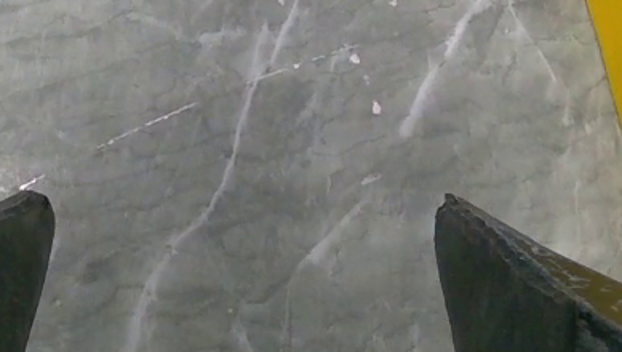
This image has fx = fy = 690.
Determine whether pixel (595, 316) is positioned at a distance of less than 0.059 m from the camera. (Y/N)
N

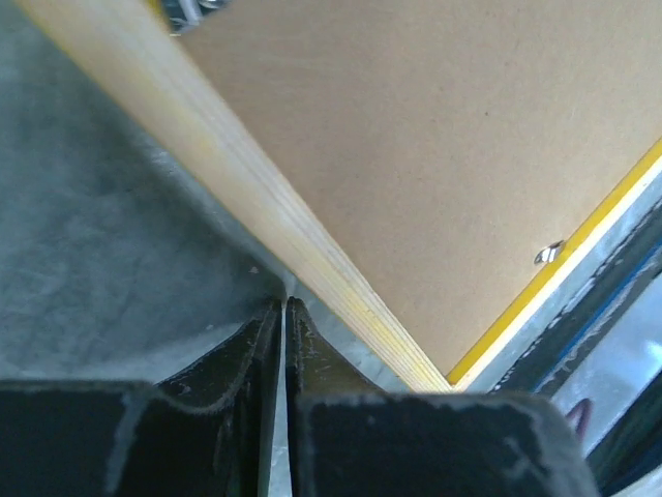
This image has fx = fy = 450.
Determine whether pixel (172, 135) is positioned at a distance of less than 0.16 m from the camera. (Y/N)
Y

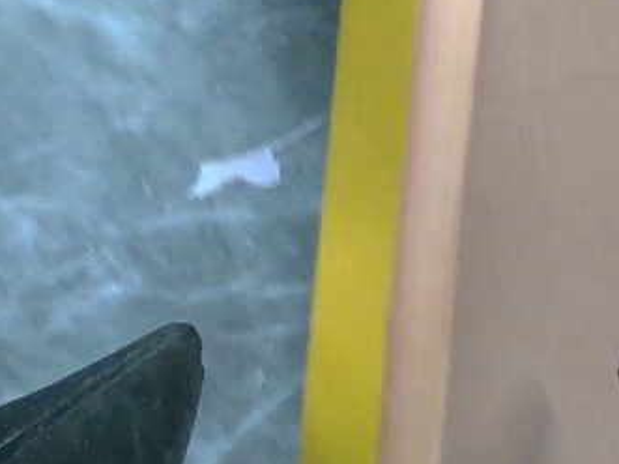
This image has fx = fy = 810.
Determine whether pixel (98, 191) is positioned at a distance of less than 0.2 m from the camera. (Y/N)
N

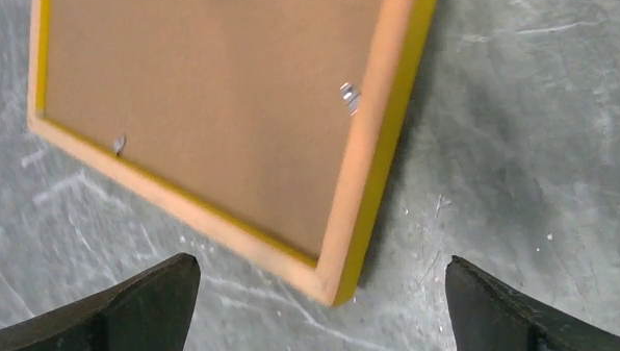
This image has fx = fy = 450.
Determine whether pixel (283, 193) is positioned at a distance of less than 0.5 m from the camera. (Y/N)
Y

